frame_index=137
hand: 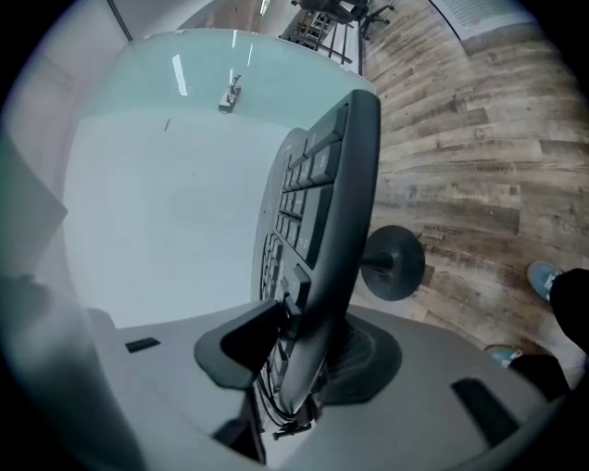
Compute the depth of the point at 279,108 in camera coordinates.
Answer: Around 25.8 inches.
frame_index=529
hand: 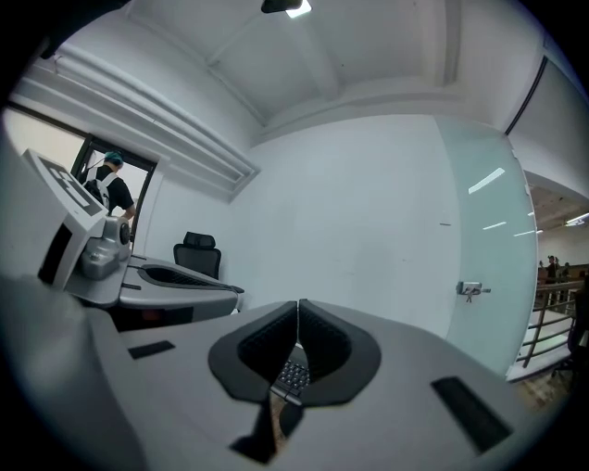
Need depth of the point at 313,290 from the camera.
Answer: I'd say 42.2 inches.
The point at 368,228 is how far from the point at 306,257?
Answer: approx 21.3 inches
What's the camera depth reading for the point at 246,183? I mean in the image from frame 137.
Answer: 29.9 inches from the camera.
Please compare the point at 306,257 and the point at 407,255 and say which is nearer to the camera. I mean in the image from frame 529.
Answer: The point at 407,255 is in front.
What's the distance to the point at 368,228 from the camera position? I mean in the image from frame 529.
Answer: Roughly 37.5 inches from the viewpoint.
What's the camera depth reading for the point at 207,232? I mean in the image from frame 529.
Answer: 64.8 inches or so.
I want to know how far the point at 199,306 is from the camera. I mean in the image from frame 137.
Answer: 32.3 inches or so.
